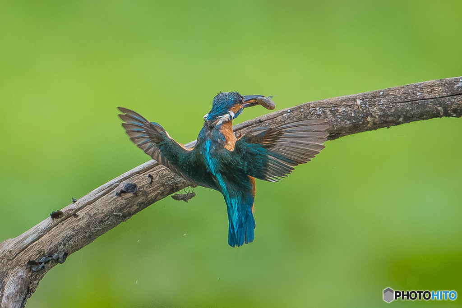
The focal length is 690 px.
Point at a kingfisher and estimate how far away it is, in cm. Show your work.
Pixel: (231, 154)
Edges: (131, 140), (314, 156)
Size in the image = sqrt((314 - 131)^2 + (156 - 140)^2) = 184 px
Physical size: about 15.3 cm
Depth = focal length * physical size / size in the image = 690 * 15.3 / 184 = 57.4 cm
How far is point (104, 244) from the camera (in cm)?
83.7
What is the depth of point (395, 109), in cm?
67.0
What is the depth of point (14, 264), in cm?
67.2
